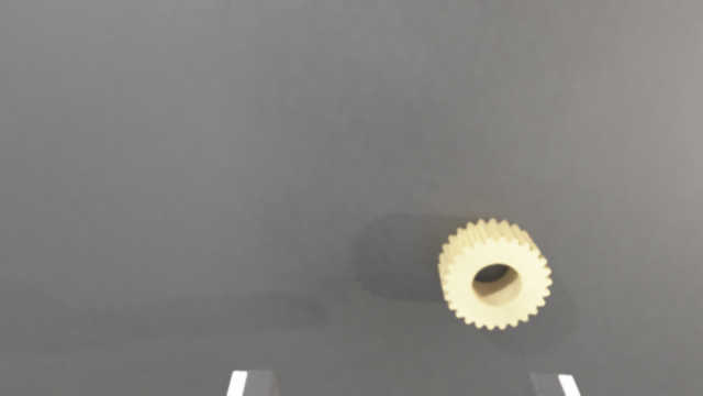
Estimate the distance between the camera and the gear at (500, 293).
approximately 12.3 cm

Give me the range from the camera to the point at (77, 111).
approximately 12.2 cm

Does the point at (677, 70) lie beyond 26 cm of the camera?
no

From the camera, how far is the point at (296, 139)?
approximately 12.0 cm

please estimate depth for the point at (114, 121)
approximately 12.2 cm

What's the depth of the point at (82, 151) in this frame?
approximately 12.6 cm

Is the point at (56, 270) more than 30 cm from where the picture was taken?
no

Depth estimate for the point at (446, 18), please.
approximately 10.6 cm

